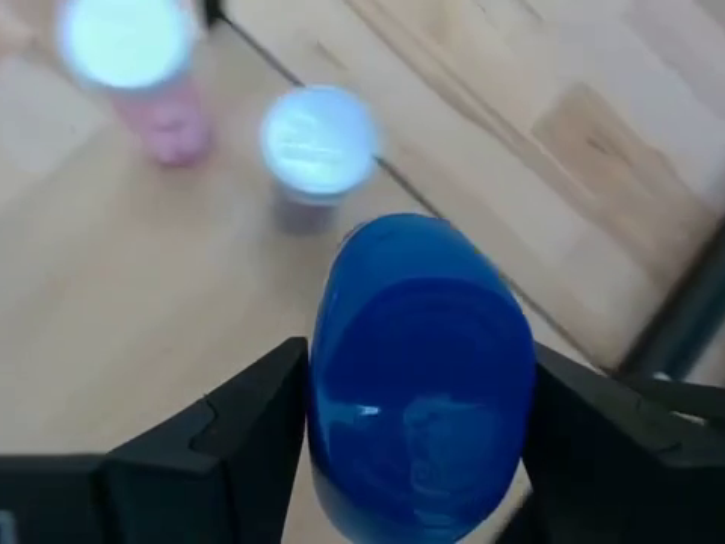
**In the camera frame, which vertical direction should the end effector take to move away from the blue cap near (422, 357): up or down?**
Down.

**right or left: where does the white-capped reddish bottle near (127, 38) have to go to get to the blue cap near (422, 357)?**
Right.

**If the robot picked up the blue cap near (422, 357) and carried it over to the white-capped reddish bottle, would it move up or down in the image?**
Up.

